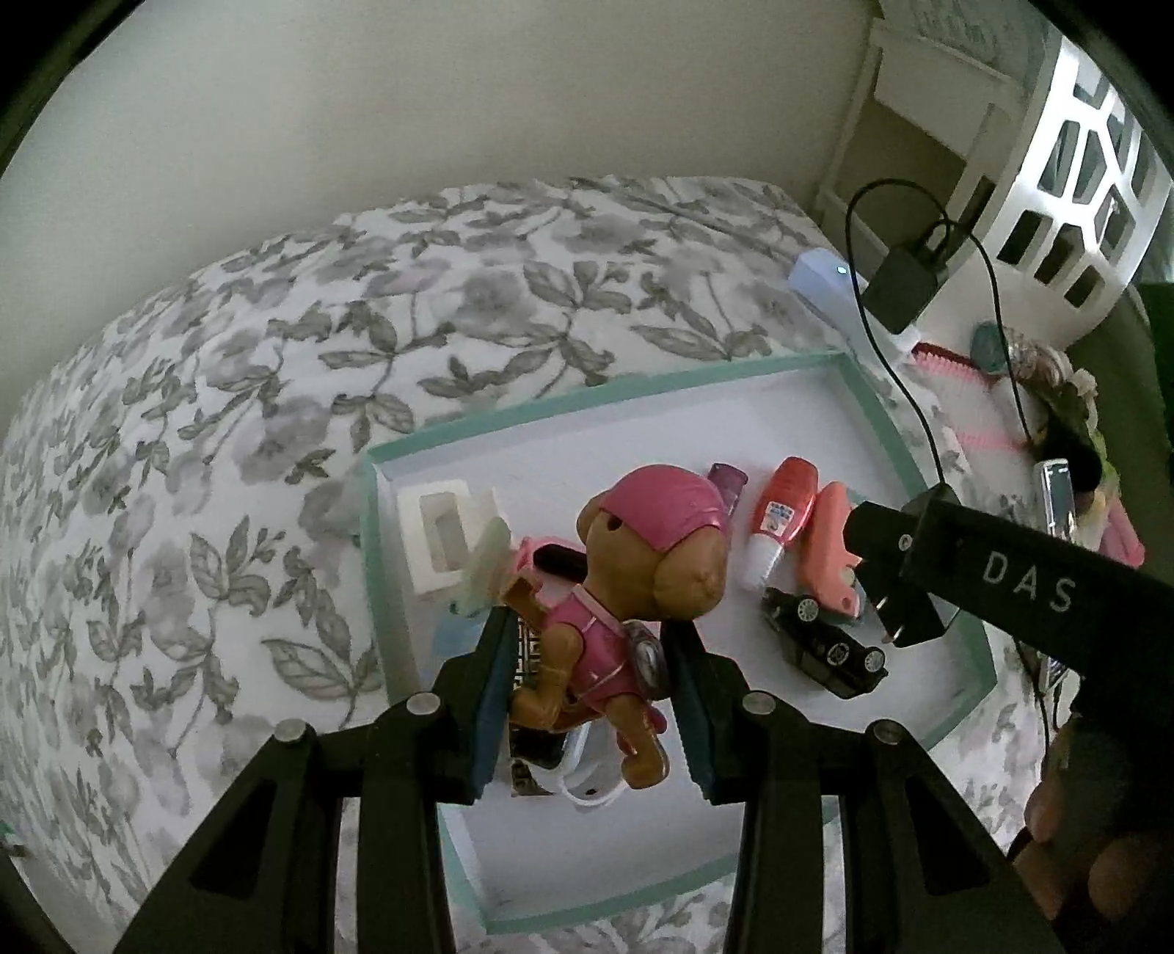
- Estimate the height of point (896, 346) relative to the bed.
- 24 mm
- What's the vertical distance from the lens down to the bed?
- 202 mm
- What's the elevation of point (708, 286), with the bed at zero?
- 0 mm
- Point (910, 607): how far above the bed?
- 86 mm
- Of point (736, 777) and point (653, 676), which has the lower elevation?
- Point (653, 676)
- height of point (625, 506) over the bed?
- 106 mm
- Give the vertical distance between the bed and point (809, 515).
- 19 mm
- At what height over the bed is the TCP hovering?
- 69 mm
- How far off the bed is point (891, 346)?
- 21 mm
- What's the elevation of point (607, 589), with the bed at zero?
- 98 mm
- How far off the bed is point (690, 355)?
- 0 mm
